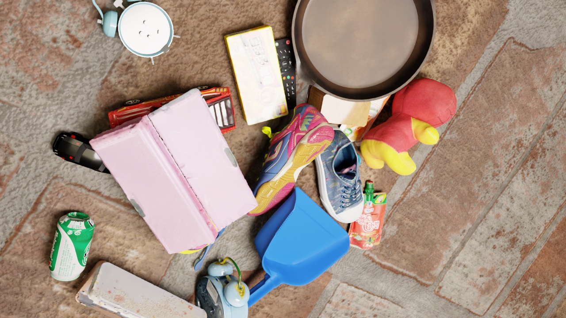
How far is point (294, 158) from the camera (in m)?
0.679
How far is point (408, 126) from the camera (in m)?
0.730
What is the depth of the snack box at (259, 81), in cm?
67.4
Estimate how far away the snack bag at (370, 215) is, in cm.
89.6
